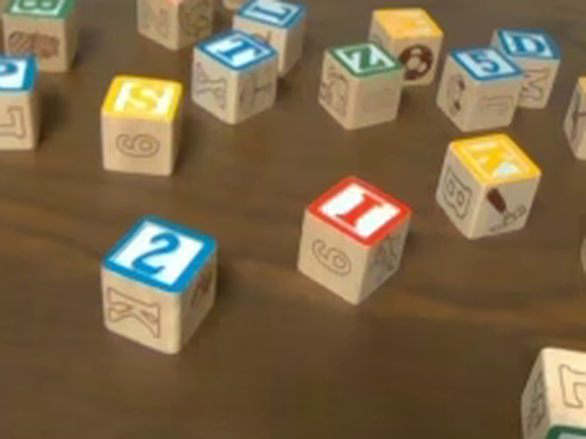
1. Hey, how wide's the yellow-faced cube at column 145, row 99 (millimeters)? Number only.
34
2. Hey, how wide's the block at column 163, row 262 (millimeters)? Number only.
39
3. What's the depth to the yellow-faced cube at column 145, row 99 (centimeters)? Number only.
35.4
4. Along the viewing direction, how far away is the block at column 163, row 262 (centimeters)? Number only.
27.9
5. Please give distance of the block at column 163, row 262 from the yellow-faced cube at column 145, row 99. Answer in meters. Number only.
0.099
